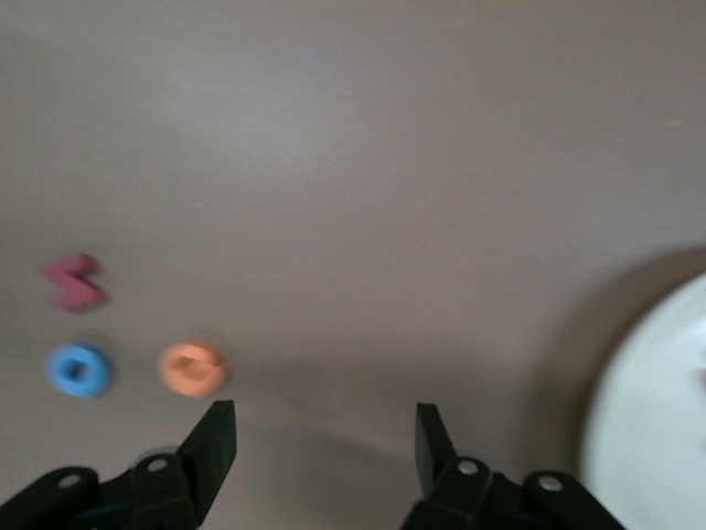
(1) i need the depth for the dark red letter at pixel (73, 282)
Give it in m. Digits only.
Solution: 0.206
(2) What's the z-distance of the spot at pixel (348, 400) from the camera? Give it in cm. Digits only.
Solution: 21.8
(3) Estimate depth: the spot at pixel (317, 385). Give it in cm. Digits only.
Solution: 21.7
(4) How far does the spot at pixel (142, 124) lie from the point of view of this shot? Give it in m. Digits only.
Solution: 0.211
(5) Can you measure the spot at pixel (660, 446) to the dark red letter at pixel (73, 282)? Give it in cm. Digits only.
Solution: 30.2
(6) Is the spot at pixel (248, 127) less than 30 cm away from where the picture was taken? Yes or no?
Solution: yes
